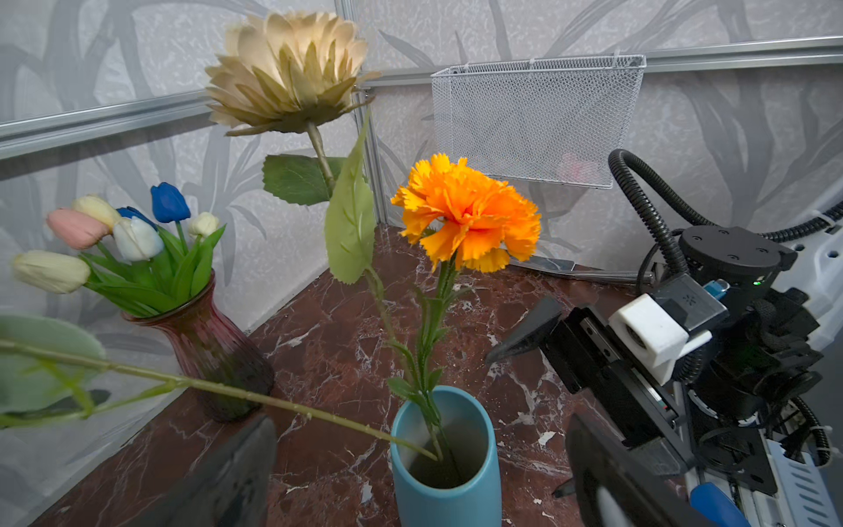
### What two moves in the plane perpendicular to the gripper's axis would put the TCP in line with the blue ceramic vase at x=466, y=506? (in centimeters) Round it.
You'd move 3 centimeters right and 12 centimeters down.

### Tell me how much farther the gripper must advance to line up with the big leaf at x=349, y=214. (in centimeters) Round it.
The big leaf at x=349, y=214: 10 centimeters.

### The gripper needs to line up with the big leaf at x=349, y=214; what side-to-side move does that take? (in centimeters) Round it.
Roughly 4 centimeters left.

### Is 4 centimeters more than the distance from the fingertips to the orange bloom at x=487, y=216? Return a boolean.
False

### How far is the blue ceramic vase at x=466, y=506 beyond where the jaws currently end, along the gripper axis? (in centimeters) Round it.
It's 4 centimeters.

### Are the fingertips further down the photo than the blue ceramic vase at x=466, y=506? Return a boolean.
False.

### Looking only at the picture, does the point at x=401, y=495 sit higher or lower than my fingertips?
In the picture, the point at x=401, y=495 appears lower than the fingertips.

